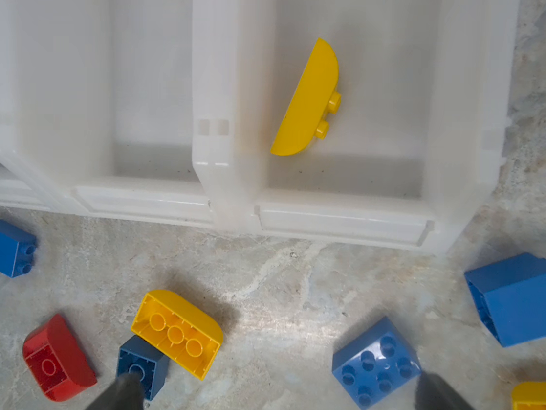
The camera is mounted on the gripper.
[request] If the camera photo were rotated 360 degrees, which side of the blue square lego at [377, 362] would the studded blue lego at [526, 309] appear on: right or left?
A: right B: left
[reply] A
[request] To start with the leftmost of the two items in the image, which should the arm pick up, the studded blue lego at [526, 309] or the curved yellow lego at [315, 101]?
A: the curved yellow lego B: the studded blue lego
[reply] A
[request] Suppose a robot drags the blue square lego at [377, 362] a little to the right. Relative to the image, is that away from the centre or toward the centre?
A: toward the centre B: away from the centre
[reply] B
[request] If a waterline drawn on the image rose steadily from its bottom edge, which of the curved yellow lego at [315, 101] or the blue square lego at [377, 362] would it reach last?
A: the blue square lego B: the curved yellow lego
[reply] B
